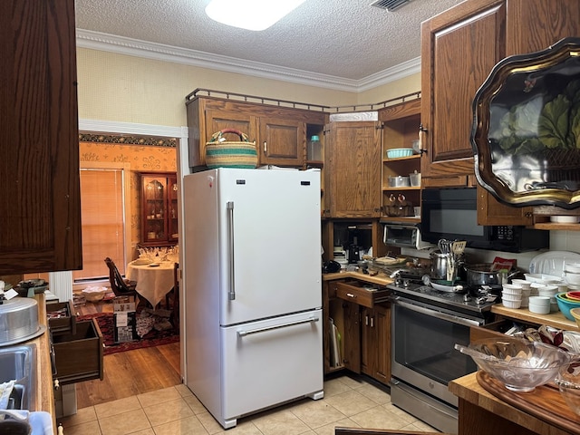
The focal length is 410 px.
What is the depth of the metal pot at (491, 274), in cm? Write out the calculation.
Edge pixels: (465, 271), (520, 271)
Physical size ≈ 33.7 cm
Apparent size = 520 − 465 = 55 px
Depth = focal length × physical size / apparent size = 410 × 33.7 / 55 = 251.2 cm
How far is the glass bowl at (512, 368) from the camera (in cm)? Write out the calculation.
Edge pixels: (459, 352), (567, 352)
Physical size ≈ 30.1 cm
Apparent size = 567 − 459 = 108 px
Depth = focal length × physical size / apparent size = 410 × 30.1 / 108 = 114.3 cm
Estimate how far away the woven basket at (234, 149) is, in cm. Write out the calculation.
Edge pixels: (205, 148), (257, 149)
Physical size ≈ 36.2 cm
Apparent size = √((257 − 205)² + (149 − 148)²) = 52 px
Depth = focal length × physical size / apparent size = 410 × 36.2 / 52 = 285.4 cm
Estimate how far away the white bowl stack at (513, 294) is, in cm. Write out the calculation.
Edge pixels: (501, 296), (529, 296)
Physical size ≈ 14.7 cm
Apparent size = 529 − 501 = 28 px
Depth = focal length × physical size / apparent size = 410 × 14.7 / 28 = 215.2 cm
